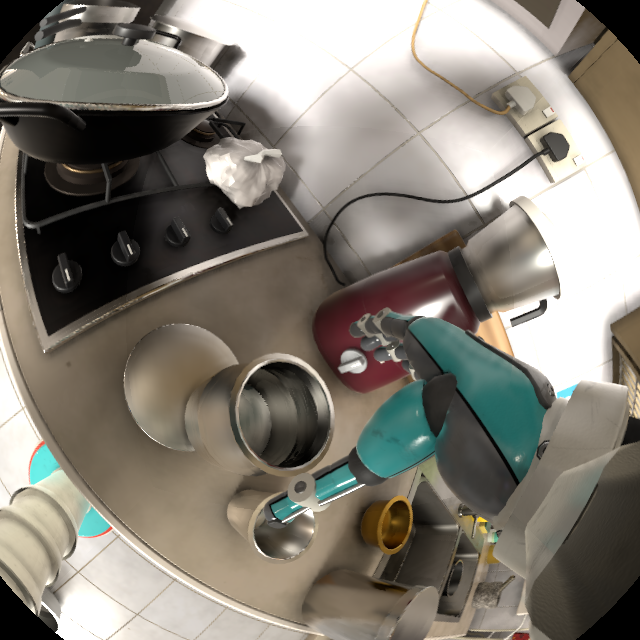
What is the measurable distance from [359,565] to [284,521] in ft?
1.23

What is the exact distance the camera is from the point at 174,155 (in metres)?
0.31

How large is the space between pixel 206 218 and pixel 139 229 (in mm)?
105

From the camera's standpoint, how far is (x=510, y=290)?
230mm

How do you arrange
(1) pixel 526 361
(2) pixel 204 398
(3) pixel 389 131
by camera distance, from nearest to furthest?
(2) pixel 204 398, (3) pixel 389 131, (1) pixel 526 361

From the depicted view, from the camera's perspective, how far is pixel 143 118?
0.11 m

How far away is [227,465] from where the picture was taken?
126mm

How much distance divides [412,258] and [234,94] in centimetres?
62.1

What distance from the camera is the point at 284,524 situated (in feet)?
0.20

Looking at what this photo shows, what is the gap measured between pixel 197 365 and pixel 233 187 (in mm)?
258

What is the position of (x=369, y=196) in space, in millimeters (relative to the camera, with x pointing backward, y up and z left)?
(-396, 220, -88)

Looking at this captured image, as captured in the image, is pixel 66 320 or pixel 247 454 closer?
pixel 247 454

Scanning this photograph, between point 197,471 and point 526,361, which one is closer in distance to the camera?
point 197,471

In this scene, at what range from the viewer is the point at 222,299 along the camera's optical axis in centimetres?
29.9

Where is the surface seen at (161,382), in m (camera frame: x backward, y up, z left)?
(-0.166, -0.050, 0.128)

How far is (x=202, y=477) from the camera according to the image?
0.637ft

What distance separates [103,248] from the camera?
19.3 cm

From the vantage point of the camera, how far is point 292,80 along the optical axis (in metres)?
0.36

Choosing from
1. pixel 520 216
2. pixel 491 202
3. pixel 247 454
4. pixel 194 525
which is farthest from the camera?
pixel 491 202

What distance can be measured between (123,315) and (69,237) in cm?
12.1

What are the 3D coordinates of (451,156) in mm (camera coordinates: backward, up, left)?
(-317, 281, -226)

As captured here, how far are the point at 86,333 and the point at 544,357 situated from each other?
73.2 cm

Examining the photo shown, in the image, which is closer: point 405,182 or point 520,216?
point 520,216
